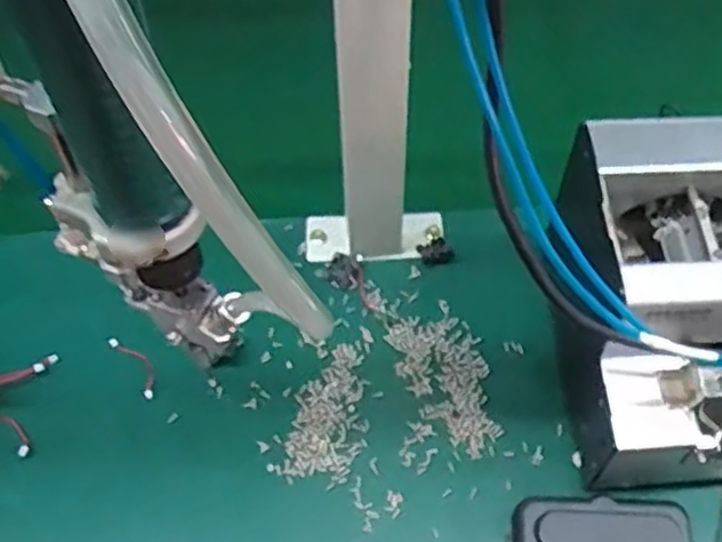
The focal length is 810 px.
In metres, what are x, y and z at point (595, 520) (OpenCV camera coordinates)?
(0.139, 0.148, 0.467)

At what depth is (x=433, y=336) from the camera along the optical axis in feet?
1.842

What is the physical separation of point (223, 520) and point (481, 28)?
326 millimetres

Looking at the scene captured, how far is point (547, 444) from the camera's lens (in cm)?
51.5

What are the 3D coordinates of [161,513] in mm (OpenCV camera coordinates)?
(-118, 145, 499)

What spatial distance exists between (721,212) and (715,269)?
0.091m

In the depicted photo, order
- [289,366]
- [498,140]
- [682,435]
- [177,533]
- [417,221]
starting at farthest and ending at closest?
[417,221]
[289,366]
[177,533]
[682,435]
[498,140]

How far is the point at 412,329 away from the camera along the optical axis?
1.847ft

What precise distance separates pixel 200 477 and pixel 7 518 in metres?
0.109

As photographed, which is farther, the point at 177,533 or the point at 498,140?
the point at 177,533

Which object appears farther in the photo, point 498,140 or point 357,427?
point 357,427

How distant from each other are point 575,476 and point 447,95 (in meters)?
0.267

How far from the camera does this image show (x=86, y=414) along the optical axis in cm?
53.2

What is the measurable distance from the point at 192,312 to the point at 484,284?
0.830 ft

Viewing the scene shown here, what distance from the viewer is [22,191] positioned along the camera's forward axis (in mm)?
611

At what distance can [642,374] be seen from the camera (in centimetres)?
45.2

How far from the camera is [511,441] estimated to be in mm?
518

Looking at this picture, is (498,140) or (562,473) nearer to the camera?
(498,140)

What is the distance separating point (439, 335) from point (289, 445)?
127mm

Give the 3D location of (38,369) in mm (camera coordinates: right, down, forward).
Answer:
(-200, 62, 533)

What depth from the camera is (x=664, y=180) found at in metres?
0.457

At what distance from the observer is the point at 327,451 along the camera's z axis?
0.516 metres

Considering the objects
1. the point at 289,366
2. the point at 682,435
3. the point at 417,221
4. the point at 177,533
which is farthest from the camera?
the point at 417,221
